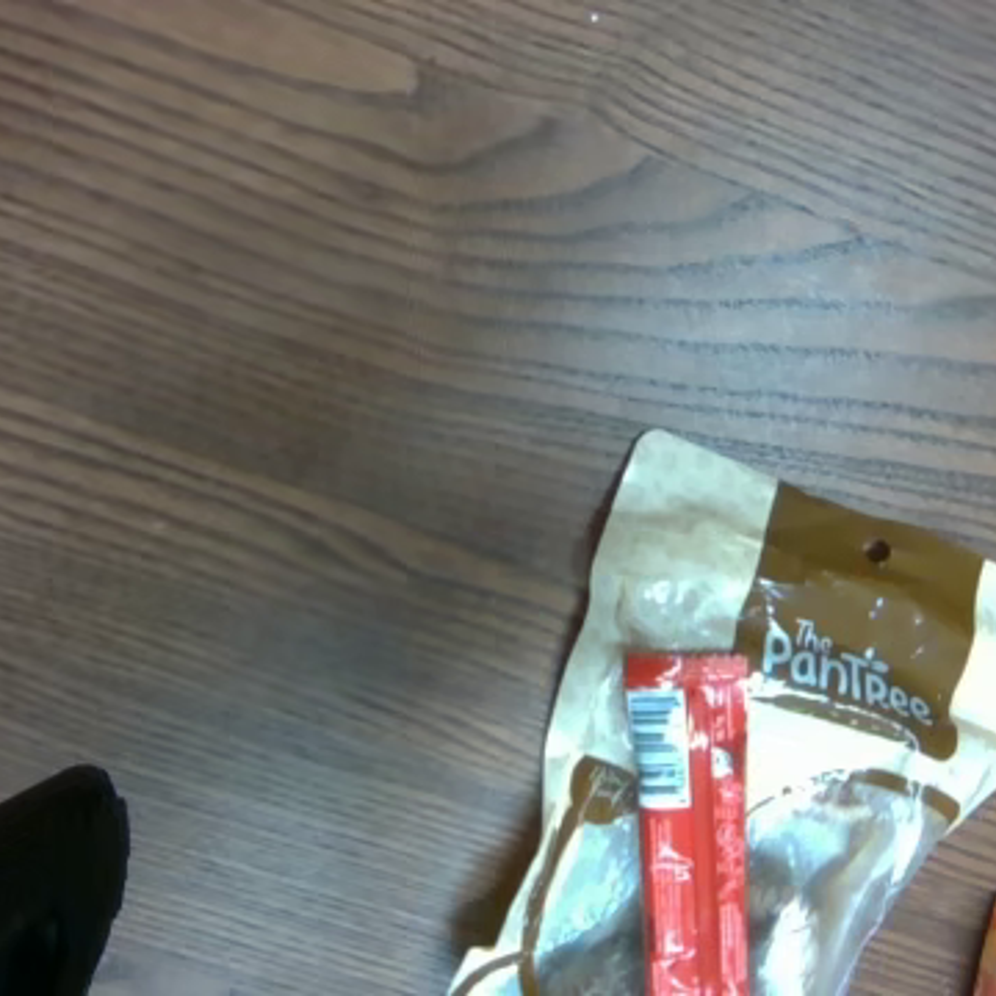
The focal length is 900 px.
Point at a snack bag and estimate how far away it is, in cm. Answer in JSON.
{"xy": [906, 646], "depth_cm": 25.7}
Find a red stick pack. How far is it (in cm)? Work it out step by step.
Pixel: (684, 687)
Edges: (644, 824), (744, 823)
Apparent size = √((744 − 644)² + (824 − 823)²) = 100 px
Physical size ≈ 2.7 cm
Distance = focal length × physical size / apparent size = 900 × 2.7 / 100 = 24.3 cm
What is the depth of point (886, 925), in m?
0.293
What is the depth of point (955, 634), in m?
0.261
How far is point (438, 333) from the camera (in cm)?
25.5
